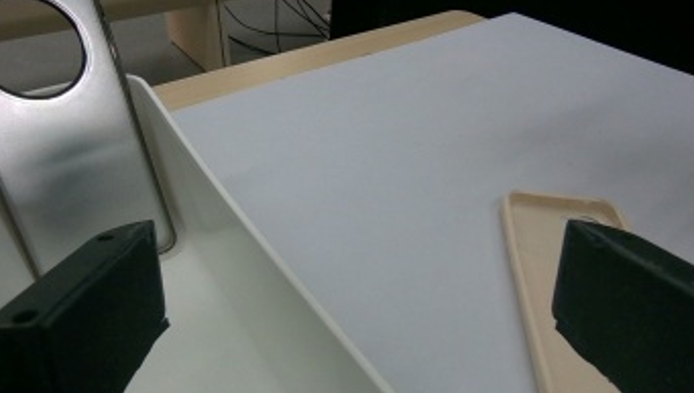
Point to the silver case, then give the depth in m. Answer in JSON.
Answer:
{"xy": [45, 117], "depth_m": 0.227}

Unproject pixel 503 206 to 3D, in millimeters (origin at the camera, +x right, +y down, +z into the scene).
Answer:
(112, 7, 324)

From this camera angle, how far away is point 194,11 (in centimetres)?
175.9

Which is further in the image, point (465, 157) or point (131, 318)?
point (465, 157)

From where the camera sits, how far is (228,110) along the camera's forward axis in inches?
16.14

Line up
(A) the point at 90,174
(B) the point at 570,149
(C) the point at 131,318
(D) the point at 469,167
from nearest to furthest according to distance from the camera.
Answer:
(C) the point at 131,318 → (A) the point at 90,174 → (D) the point at 469,167 → (B) the point at 570,149

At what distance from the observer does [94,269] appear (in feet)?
0.23

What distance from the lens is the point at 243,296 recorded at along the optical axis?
209 millimetres

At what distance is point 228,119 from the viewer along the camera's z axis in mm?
399

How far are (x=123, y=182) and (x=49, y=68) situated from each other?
2094 mm

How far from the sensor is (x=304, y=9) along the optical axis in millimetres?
2011

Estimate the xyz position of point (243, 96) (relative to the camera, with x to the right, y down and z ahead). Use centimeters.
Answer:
(-10.2, -9.8, 43.1)

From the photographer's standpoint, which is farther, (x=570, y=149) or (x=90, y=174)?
(x=570, y=149)

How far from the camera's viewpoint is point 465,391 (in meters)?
0.22

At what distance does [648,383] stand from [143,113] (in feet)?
0.85

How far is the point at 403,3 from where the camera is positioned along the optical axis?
58.24 inches

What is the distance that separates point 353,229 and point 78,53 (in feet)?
7.29

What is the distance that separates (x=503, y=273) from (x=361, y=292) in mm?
93
